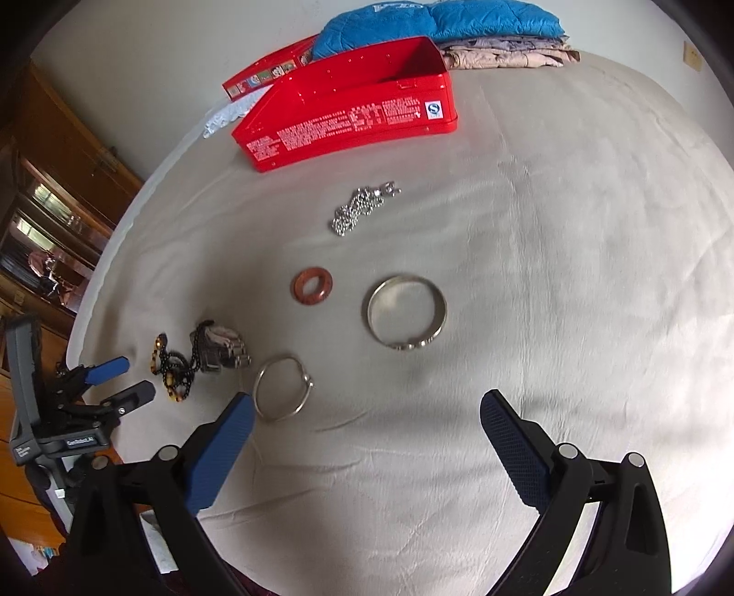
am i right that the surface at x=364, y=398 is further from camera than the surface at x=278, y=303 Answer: No.
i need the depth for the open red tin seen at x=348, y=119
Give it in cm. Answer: 23.5
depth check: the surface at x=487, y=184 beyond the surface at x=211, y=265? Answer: No.
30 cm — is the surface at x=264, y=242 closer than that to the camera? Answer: Yes.
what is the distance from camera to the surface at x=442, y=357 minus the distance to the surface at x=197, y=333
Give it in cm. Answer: -4.3
